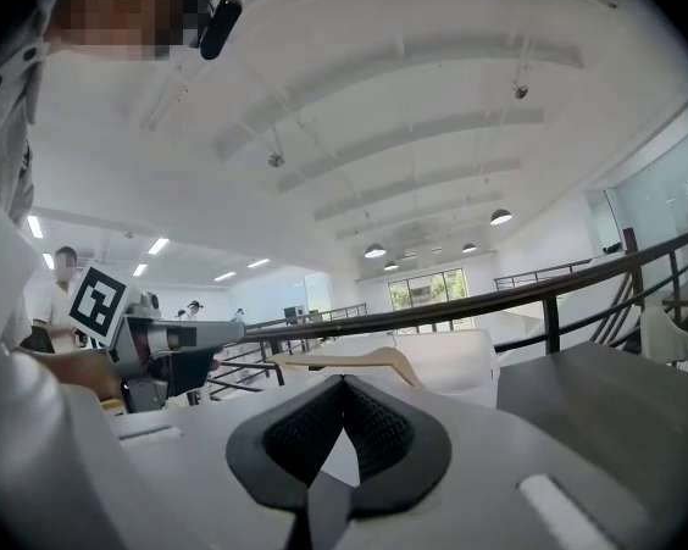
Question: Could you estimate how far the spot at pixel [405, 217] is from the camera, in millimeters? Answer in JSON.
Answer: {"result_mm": 5295}

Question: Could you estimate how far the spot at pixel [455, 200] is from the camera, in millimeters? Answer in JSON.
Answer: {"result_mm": 4827}

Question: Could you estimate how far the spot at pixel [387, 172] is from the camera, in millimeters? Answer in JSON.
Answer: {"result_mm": 3844}

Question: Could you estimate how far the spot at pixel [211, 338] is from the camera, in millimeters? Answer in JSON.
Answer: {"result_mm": 164}

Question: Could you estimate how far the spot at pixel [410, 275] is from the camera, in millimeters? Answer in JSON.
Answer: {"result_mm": 6640}

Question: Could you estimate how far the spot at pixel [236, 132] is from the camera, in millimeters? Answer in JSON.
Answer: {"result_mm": 2112}

